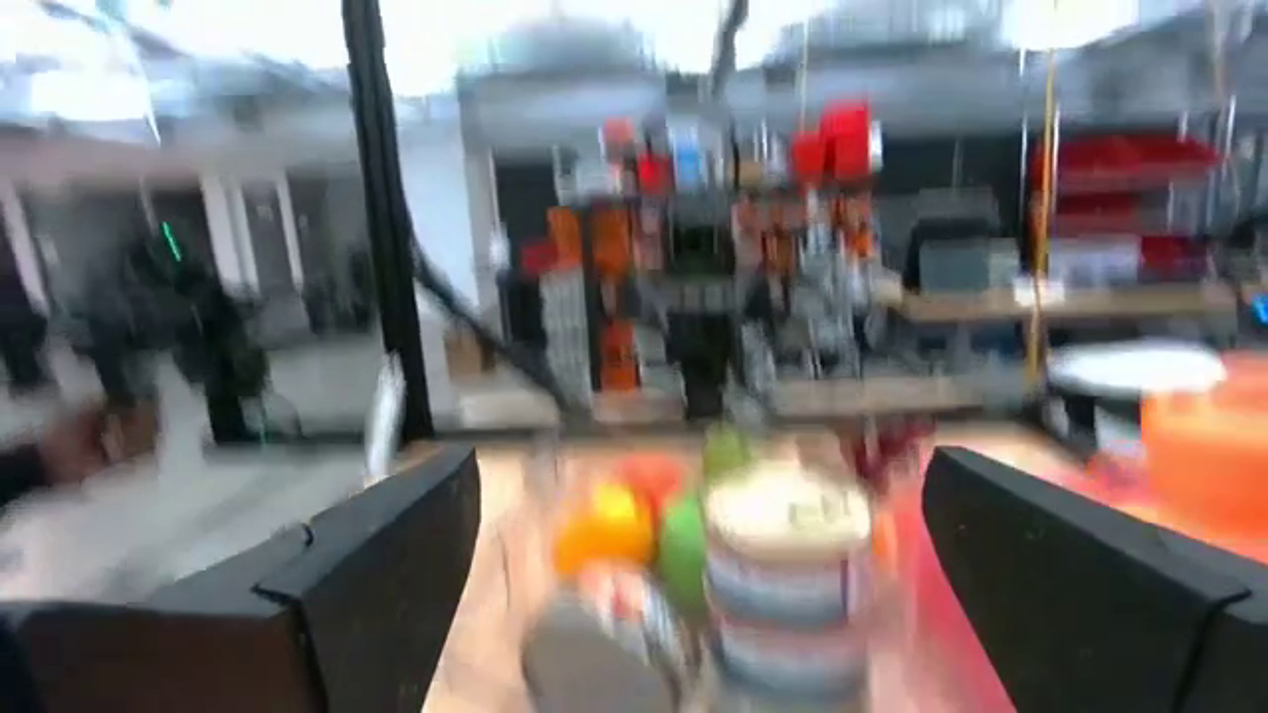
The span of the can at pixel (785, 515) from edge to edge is 7 cm.
